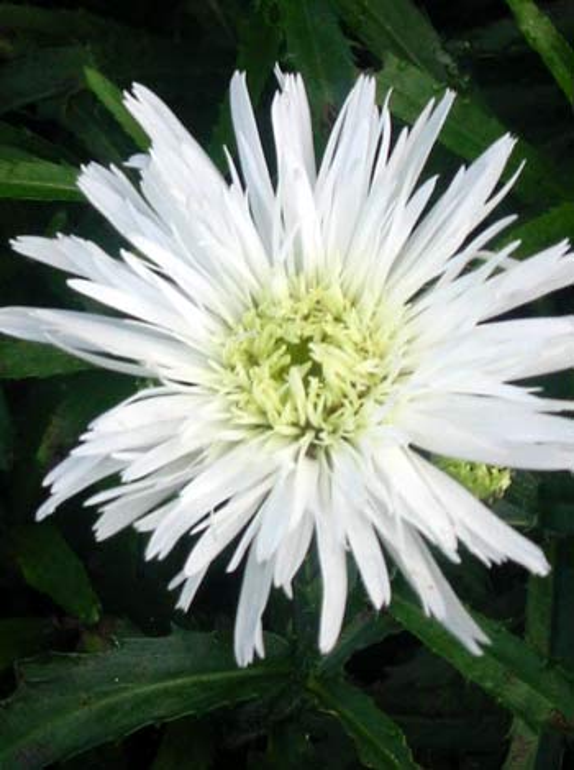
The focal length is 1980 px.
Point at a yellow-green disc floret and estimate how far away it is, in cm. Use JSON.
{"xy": [307, 363], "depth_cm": 33.6}
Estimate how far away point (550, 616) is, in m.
0.376
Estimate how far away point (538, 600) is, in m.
0.377
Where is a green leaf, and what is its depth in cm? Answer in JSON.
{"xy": [363, 724], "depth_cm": 35.4}
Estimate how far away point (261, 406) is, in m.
0.330
